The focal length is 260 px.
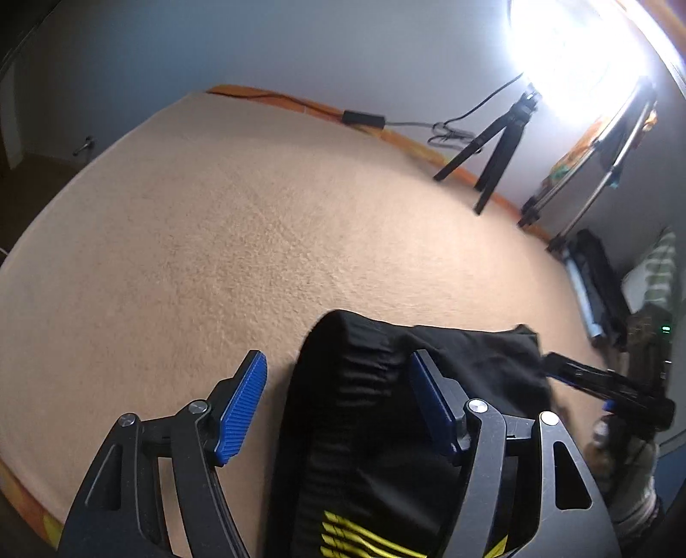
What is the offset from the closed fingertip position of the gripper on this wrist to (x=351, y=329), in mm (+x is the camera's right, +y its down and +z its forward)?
(7, -14, 1)

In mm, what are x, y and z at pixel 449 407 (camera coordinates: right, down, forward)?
(35, 39, 73)

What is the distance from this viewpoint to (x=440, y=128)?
1.041 ft

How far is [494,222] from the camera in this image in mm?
367

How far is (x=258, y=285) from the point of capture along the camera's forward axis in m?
0.168

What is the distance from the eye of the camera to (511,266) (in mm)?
312

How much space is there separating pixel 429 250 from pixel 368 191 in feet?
0.294

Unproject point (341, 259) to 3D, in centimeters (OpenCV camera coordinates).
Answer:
(0.2, -2.2, 20.4)

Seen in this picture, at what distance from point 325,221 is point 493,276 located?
0.208 metres

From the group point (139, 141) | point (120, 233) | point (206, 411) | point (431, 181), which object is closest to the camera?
point (206, 411)

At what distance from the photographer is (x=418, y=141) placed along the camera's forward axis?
422mm

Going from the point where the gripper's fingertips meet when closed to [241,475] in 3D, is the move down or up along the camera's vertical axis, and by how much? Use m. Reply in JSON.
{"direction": "down", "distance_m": 0.062}

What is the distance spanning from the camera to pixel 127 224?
152 millimetres

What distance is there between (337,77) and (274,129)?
0.186 metres

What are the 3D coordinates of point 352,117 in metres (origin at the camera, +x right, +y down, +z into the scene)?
(0.022, -0.270, 0.361)

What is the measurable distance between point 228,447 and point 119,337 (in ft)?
0.347

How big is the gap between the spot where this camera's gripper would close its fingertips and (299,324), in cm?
4.3

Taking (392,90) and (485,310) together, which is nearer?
(485,310)

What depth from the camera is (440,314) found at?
0.692ft

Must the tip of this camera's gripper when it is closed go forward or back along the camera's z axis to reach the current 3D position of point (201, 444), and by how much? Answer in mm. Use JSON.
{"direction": "back", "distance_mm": 67}

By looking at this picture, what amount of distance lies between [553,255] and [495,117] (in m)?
0.326

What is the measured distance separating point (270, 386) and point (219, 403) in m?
0.058

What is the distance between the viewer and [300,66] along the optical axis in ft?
1.091

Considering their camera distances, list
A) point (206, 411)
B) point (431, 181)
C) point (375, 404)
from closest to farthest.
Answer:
point (206, 411) → point (375, 404) → point (431, 181)

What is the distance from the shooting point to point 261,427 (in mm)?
123

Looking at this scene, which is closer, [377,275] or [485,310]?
[377,275]

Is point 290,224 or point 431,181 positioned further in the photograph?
point 431,181
